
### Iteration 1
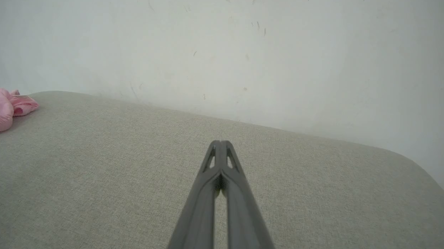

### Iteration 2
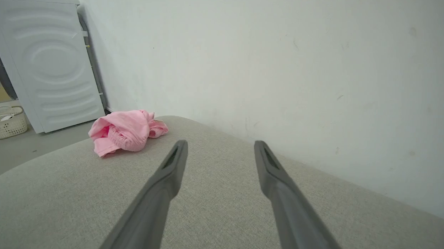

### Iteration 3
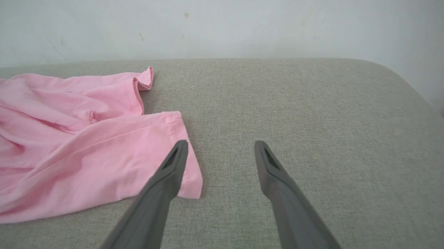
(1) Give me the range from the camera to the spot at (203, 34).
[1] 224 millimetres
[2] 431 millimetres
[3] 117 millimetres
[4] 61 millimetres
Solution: [2]
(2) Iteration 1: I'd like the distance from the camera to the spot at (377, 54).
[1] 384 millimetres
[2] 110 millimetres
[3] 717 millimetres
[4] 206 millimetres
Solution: [1]
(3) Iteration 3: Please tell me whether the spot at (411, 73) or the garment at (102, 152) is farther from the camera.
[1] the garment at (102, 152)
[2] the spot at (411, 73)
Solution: [2]
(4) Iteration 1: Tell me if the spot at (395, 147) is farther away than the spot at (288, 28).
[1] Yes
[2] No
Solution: [1]
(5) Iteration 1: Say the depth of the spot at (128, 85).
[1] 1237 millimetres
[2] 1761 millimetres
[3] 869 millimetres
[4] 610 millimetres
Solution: [4]
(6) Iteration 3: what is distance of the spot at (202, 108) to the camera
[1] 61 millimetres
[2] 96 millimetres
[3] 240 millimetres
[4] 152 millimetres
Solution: [3]
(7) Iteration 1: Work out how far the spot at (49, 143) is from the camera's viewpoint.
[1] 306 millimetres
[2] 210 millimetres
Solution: [1]
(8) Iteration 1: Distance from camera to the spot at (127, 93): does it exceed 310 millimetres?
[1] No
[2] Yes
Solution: [2]
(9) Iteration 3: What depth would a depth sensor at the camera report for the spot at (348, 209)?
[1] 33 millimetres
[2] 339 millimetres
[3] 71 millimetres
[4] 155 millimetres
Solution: [4]
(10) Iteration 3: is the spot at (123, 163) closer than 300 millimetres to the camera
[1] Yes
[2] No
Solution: [1]
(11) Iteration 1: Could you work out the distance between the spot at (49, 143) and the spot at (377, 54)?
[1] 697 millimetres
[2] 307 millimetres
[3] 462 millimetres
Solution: [1]
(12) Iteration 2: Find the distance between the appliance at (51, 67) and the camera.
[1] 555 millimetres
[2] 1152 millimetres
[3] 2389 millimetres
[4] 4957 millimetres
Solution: [2]
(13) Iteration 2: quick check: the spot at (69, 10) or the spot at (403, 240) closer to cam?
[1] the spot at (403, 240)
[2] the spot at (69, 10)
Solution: [1]
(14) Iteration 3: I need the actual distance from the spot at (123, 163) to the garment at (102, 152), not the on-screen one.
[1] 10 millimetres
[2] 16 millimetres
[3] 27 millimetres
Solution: [3]
